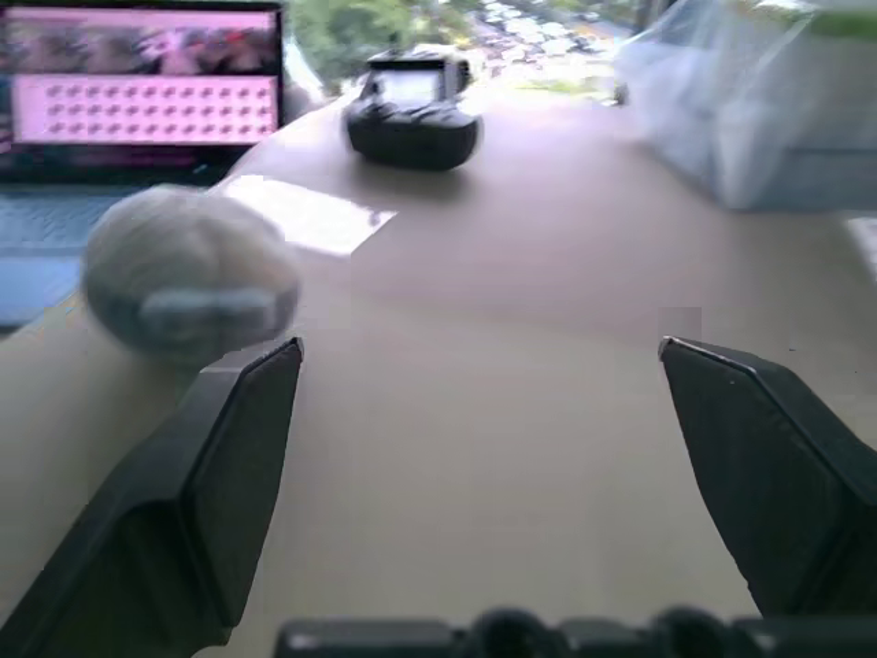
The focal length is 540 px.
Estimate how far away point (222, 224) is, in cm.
21.3
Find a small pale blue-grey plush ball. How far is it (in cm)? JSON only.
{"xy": [185, 270], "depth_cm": 19.8}
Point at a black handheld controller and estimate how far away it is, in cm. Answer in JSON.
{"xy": [413, 117], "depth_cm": 35.6}
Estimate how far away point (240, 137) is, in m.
0.588
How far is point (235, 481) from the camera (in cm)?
6.9
